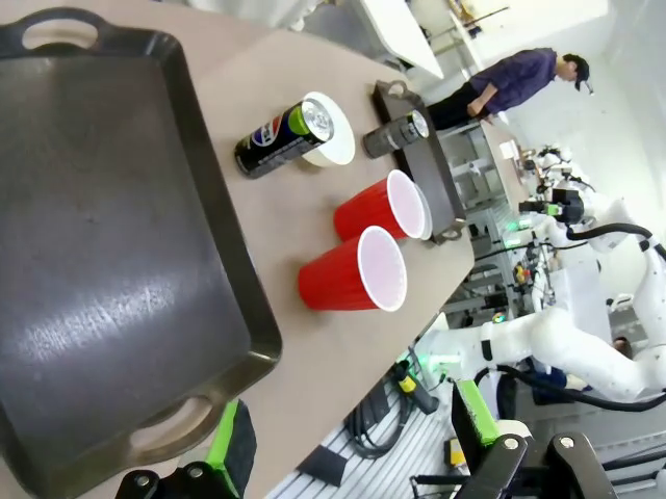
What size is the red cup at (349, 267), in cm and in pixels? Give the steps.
Physical span: about 12.7 cm
Endpoints: (303, 267), (405, 269)
Span in the image = sqrt((405 - 303)^2 + (269 - 267)^2) = 102 px
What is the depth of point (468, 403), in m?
0.107
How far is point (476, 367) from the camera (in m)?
1.027
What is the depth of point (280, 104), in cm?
52.7
